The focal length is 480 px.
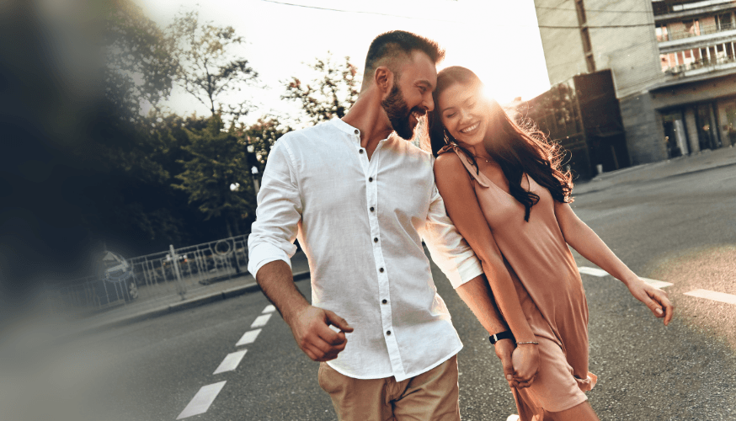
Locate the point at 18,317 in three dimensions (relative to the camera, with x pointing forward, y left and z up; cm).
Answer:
(1371, 993, -302)

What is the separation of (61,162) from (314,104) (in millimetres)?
9375

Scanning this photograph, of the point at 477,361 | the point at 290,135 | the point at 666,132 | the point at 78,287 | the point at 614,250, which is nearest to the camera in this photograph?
the point at 290,135

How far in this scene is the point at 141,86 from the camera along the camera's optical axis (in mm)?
23625

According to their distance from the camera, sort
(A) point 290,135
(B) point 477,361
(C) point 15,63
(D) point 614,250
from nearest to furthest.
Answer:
(A) point 290,135 < (B) point 477,361 < (D) point 614,250 < (C) point 15,63

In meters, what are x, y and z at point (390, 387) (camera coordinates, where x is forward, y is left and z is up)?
(1.67, -0.08, -0.61)

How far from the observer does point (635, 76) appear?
1412 inches

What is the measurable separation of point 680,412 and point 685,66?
40.4 meters

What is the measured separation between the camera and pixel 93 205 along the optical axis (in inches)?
778

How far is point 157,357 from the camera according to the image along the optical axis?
20.3 feet

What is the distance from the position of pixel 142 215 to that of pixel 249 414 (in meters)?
23.3

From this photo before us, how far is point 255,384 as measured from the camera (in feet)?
14.4

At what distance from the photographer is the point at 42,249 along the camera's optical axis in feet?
59.4

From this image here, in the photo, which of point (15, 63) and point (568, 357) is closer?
point (568, 357)

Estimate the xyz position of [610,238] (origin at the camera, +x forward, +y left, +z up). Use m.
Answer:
(8.24, -4.14, -0.48)

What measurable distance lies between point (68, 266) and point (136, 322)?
11.3 m

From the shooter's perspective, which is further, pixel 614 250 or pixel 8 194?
pixel 8 194

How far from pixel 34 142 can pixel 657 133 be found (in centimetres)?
3663

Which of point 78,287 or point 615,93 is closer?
point 78,287

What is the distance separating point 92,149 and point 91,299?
801cm

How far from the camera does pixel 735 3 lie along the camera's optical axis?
3853 cm

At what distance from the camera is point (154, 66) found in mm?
24828

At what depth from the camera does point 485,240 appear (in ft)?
5.83
